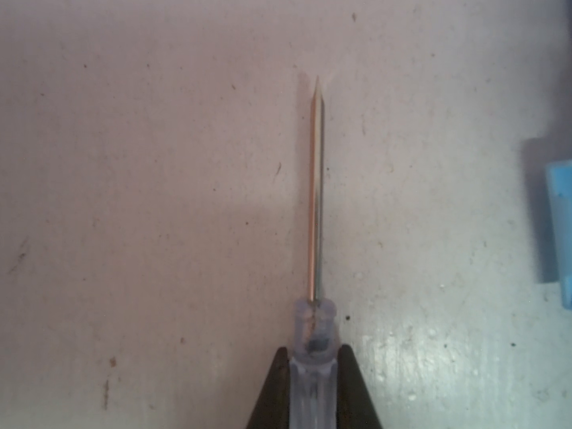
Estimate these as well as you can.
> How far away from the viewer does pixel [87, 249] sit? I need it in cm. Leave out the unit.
10.2
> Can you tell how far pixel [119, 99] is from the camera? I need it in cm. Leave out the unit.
10.0
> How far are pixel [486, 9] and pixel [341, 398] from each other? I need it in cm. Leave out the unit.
13.1
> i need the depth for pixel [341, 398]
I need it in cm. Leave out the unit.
6.8
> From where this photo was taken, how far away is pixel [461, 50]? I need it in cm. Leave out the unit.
9.2
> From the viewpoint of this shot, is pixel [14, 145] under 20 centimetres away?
yes
